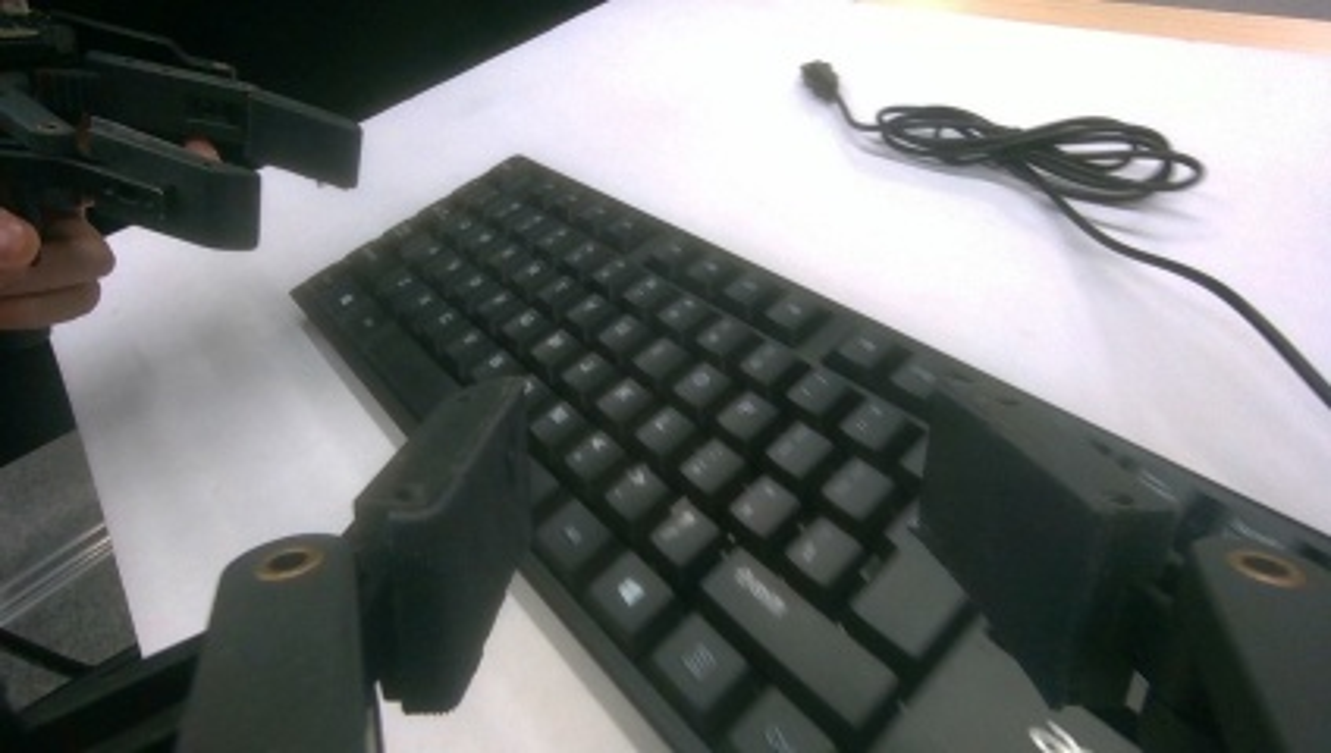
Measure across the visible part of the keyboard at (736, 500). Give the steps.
True span: about 12.6 cm
Endpoints: (575, 636), (921, 345)
Span in pixels = sqrt((921 - 575)^2 + (636 - 345)^2) = 452 px
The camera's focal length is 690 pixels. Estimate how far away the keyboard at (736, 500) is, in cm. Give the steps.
Distance from the camera = focal length * true span / span in pixels = 690 * 12.6 / 452 = 19.2 cm
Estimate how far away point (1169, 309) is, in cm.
22.0
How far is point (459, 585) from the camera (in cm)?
7.2
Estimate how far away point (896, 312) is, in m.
0.24
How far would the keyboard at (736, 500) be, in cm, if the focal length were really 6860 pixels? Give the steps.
Distance from the camera = focal length * true span / span in pixels = 6860 * 12.6 / 452 = 191.2 cm
